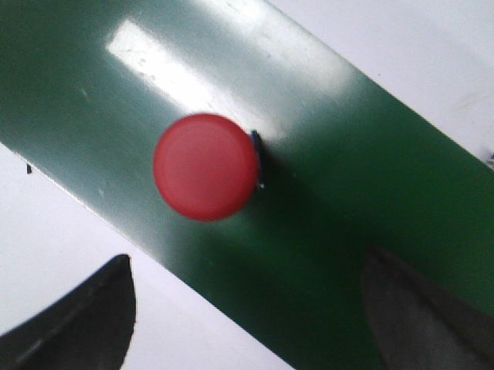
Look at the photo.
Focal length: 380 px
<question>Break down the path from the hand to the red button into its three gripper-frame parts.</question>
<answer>13mm left, 41mm up, 7mm back</answer>
